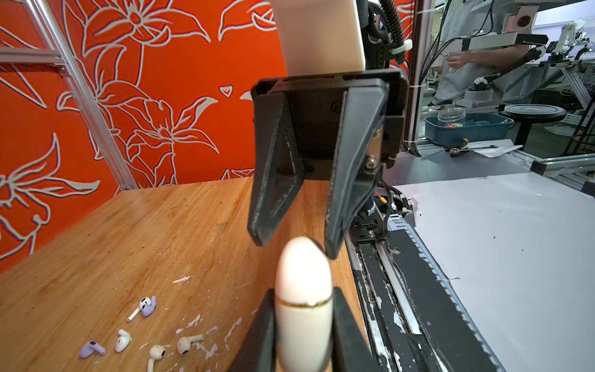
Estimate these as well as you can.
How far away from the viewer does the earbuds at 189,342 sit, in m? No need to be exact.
0.28 meters

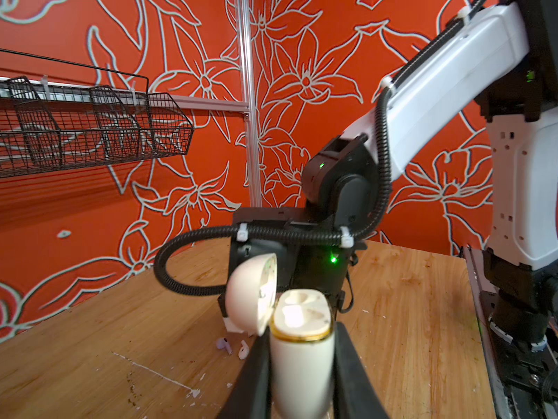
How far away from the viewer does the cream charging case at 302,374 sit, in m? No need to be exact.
0.07 meters

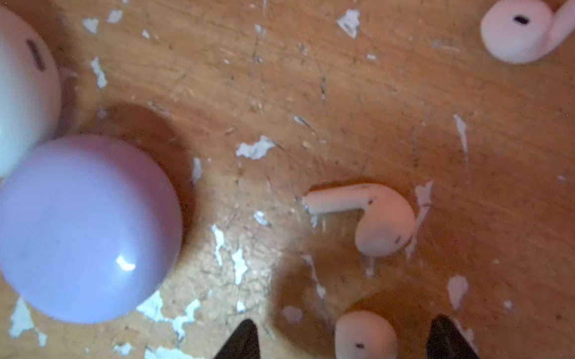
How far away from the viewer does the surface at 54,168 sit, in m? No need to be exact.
0.10 meters

